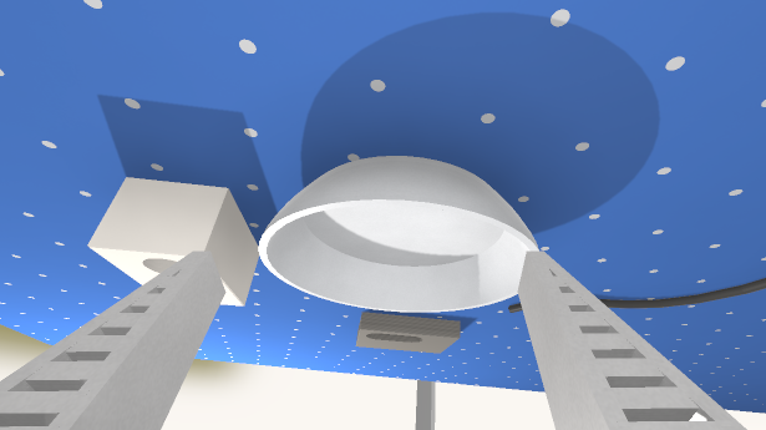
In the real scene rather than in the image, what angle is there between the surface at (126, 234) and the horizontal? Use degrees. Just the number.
90
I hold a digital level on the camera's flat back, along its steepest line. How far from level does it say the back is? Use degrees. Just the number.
60
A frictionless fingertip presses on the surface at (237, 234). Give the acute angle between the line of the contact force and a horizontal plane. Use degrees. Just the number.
0
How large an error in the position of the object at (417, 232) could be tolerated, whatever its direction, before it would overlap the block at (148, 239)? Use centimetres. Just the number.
2
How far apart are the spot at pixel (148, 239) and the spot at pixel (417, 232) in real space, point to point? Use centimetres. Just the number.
12
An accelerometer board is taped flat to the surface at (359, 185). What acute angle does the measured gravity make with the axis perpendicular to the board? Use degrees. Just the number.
69
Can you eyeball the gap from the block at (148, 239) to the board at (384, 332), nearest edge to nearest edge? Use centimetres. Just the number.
13
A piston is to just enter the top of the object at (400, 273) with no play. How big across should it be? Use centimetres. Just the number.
12
